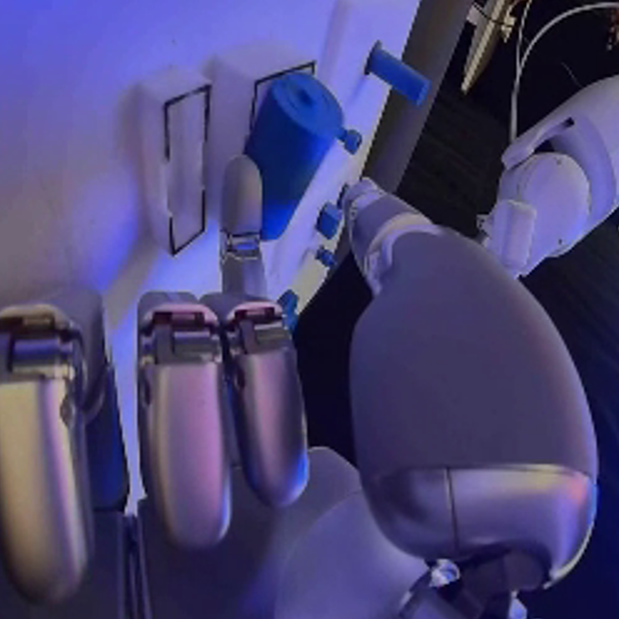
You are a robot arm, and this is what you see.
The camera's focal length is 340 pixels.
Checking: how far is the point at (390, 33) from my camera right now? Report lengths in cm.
Roughly 21.4cm.
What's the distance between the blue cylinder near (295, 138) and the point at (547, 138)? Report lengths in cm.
It comes to 31.9cm.
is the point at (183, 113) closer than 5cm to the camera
Nope
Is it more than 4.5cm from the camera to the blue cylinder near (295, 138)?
Yep
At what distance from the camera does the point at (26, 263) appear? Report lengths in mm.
Around 78mm.
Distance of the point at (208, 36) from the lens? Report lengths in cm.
Depth: 9.4cm.
